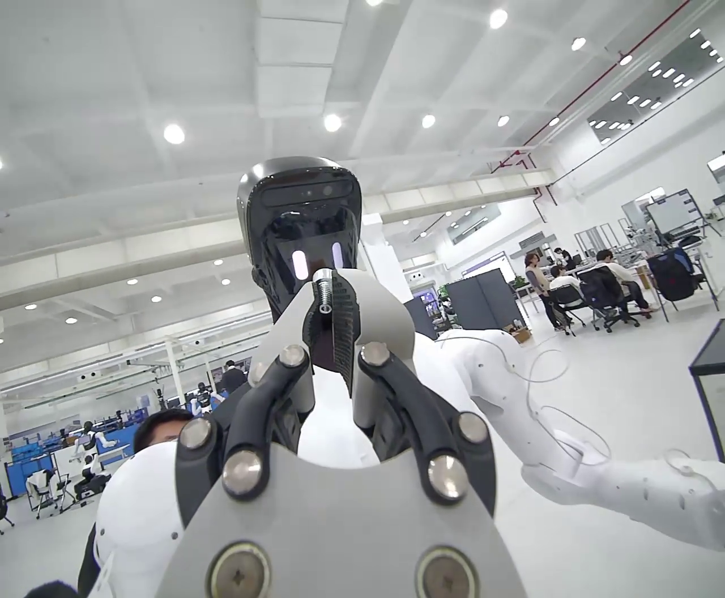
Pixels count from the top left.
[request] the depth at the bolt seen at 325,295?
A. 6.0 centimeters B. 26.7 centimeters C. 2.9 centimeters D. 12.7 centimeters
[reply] D
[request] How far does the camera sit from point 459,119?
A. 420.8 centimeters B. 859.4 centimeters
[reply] A
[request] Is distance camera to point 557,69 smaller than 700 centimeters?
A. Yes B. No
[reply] A
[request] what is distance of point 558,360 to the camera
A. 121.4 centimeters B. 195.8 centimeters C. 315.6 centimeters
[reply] C
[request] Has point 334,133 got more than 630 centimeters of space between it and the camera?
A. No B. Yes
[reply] A
